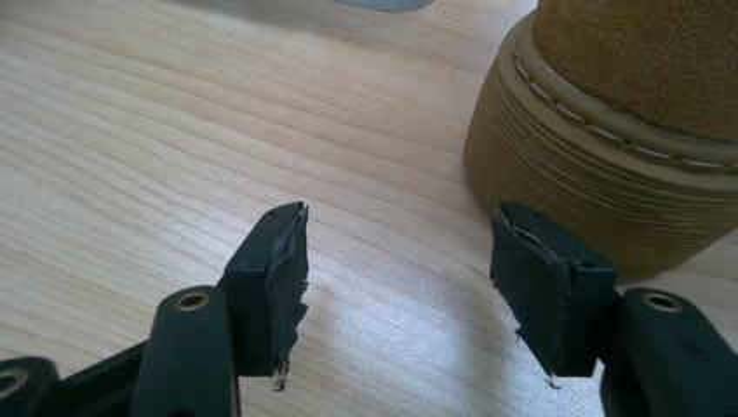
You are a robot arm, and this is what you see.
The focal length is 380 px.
Input: Looking at this photo, what's the depth of the boot at pixel (599,174) in centimetres? Just the number.
Output: 9.1
Input: How far does the camera sit from point (507,108) in centimetres? Just the number.
Output: 10.6
Input: Depth check: which is nearer the camera, point (425,139) or point (526,256)?
Output: point (526,256)
Input: i need the depth for point (110,233)
Report lengths in centimetres. Just the number.
Output: 13.4
Input: Work out how far point (568,65) is from the camera's viewpoint. Report lengths in centimetres. Just the number.
Output: 9.2
